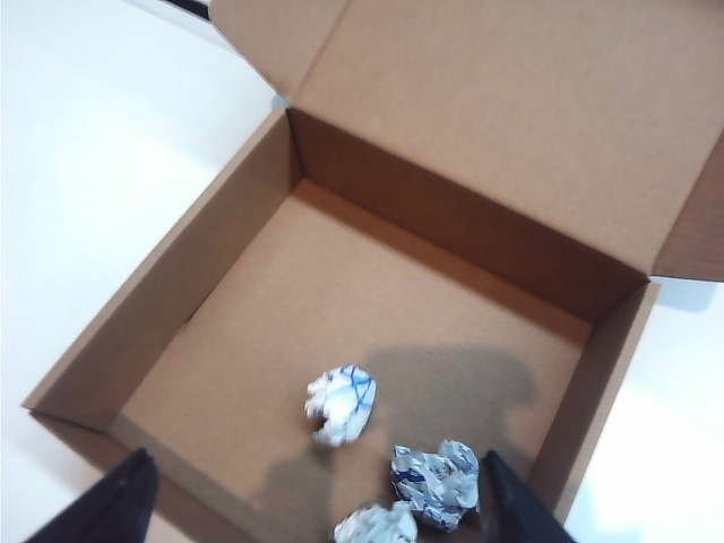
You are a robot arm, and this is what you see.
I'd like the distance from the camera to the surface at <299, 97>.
27.2 cm

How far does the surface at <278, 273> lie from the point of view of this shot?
29.8 cm

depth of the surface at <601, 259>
23.5 cm

